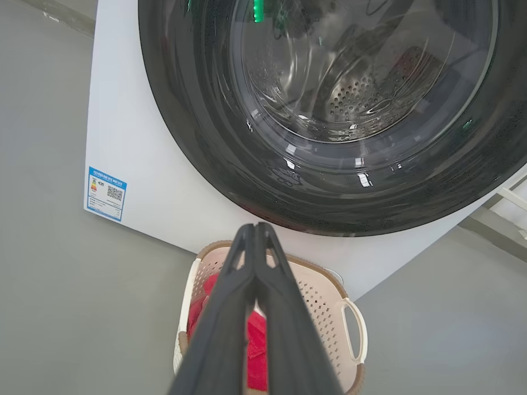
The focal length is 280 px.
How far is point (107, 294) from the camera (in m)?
0.459
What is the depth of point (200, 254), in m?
0.419
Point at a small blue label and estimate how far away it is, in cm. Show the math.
Pixel: (107, 187)
Edge pixels: (87, 191), (124, 197)
Size in pixels = √((124 - 87)² + (197 - 191)²) = 37 px
Real size ≈ 6.8 cm
Depth = focal length · real size / size in pixels = 280 · 6.8 / 37 = 51.5 cm
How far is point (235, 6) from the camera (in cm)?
29.6
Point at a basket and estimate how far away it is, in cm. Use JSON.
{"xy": [322, 289], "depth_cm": 52.1}
